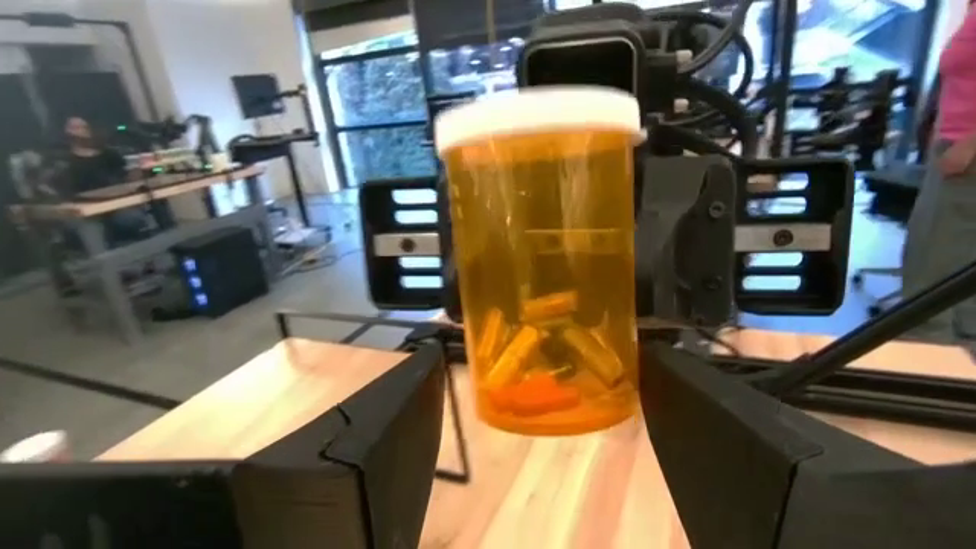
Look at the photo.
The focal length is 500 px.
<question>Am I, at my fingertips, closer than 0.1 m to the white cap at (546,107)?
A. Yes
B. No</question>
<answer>A.</answer>
